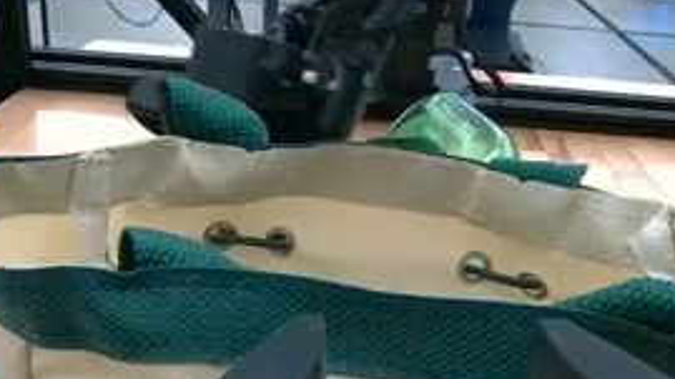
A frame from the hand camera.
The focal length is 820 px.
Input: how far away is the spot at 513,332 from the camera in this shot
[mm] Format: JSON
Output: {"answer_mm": 164}
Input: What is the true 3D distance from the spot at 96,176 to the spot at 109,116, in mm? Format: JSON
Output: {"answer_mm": 494}
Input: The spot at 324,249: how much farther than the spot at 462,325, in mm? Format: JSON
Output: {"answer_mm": 83}
